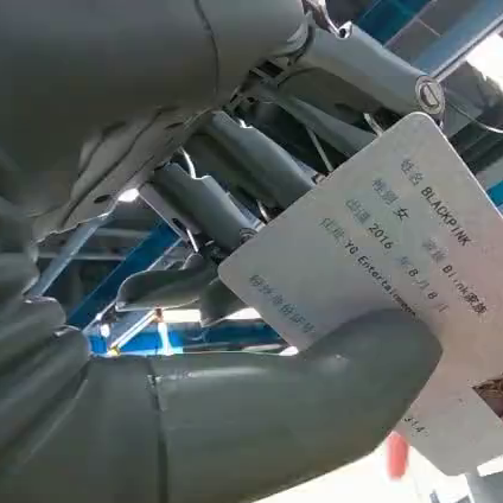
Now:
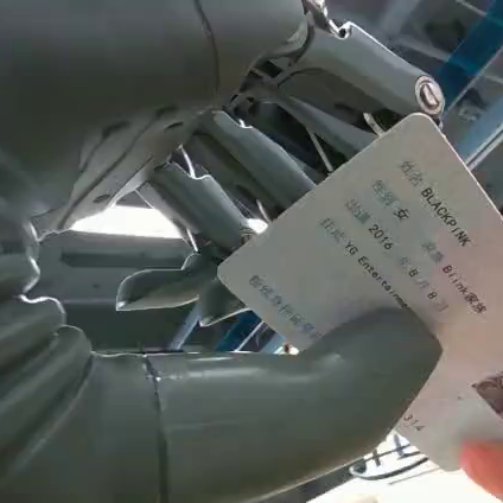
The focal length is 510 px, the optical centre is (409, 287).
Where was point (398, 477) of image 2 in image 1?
hidden
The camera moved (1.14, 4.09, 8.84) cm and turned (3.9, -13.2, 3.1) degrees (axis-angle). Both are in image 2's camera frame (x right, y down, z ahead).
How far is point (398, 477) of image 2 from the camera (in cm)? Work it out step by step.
Match in image 1: hidden, so can't triangulate
Depth by eye ≈ 42.6 cm
